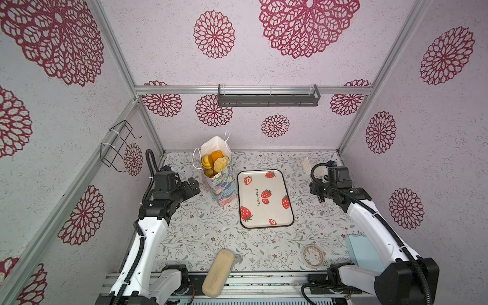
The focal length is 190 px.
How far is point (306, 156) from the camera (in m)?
1.216
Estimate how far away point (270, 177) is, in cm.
110.7
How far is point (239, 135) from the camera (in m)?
1.202
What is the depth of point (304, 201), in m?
1.006
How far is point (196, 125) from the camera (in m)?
1.132
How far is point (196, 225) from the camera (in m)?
0.922
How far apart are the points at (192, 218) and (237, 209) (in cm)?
23.1
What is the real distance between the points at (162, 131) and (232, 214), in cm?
67.1
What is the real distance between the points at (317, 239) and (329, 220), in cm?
12.4
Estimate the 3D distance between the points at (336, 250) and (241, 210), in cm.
46.8
